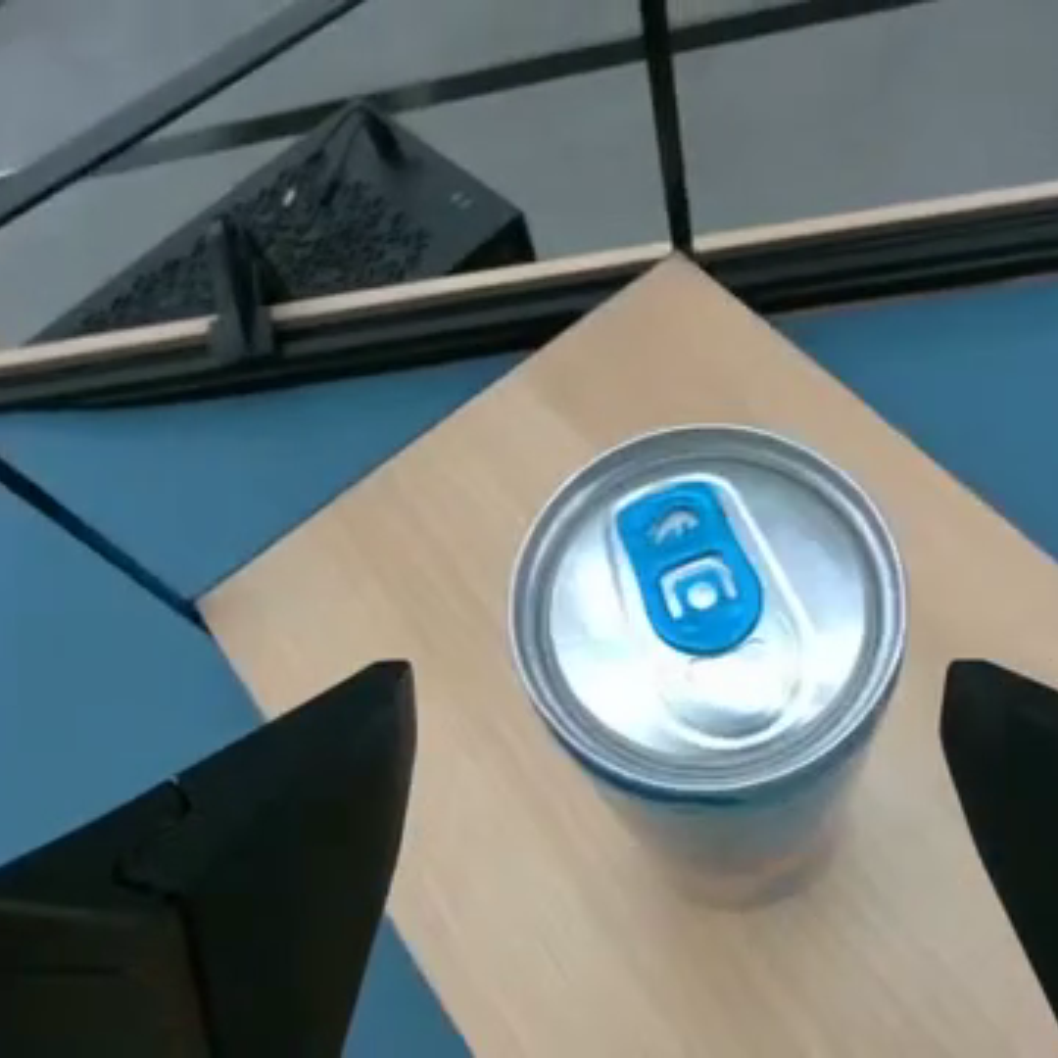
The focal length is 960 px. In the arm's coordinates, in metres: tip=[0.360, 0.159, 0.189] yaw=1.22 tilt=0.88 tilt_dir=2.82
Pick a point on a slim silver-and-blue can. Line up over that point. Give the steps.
Slim silver-and-blue can: at (706, 653)
Where the gripper would land: (671, 764)
Gap right in the image ≈ 0.006 m
Gap up in the image ≈ 0.014 m
Image right, in the arm's axes = (cos(yaw), sin(yaw)) = (cos(1.22), sin(1.22)) = (0.344, 0.939)
Image up, in the arm's axes = (-sin(yaw), cos(yaw)) = (-0.939, 0.344)
Move = gap right · image right + gap up · image up = 0.006 · (0.344, 0.939) + 0.014 · (-0.939, 0.344) = (-0.011, 0.010) m
New position = tip + move = (0.360, 0.159) + (-0.011, 0.010) = (0.349, 0.169) m
Length of the move = √((-0.011)² + 0.010²) = 0.015 m
Lined up already (within 0.02 m)? 0.015 < 0.02, so yes
